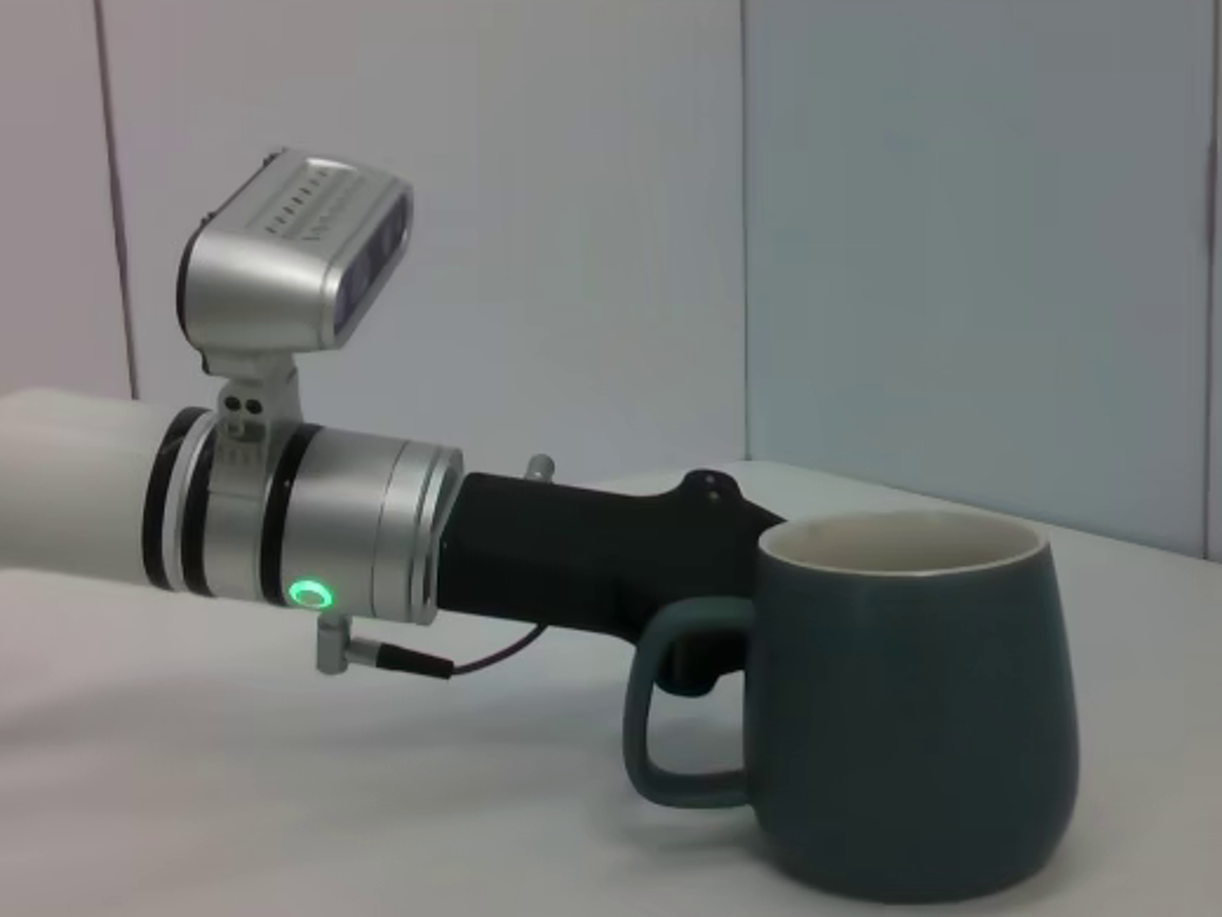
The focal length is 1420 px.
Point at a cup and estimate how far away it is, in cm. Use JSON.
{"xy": [908, 774], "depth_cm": 37.3}
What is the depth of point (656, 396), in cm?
97.0
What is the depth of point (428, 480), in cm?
43.6
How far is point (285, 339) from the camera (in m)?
0.399
